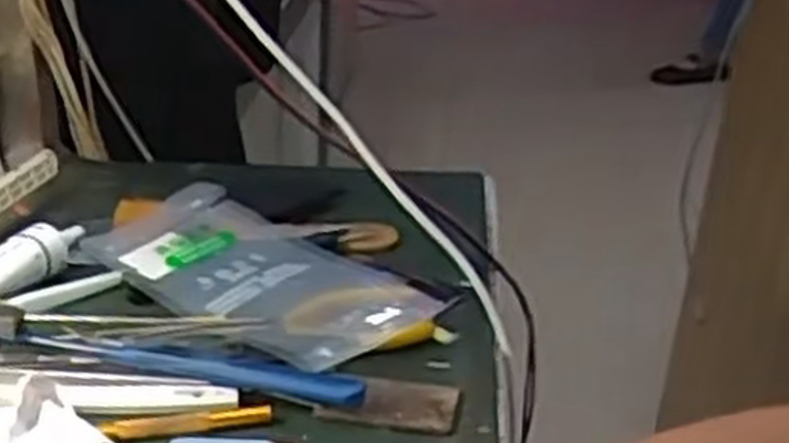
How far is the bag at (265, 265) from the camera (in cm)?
59.1
